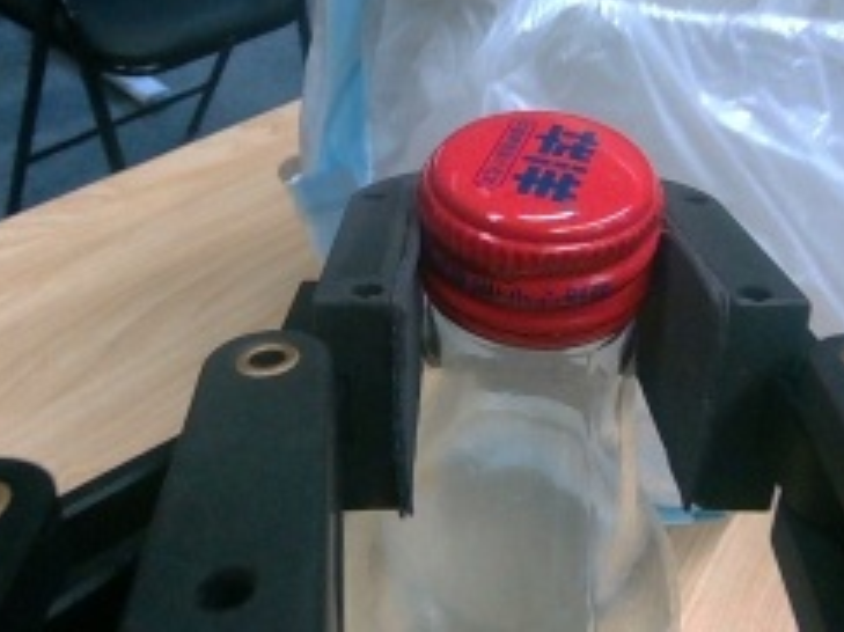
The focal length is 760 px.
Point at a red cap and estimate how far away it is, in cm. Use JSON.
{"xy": [536, 189], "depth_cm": 9.2}
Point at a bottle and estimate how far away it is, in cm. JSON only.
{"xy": [547, 501], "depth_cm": 9.4}
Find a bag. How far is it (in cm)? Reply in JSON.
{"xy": [824, 53], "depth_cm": 17.7}
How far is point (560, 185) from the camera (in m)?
0.092
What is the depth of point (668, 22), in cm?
16.9
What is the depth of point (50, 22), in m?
1.015
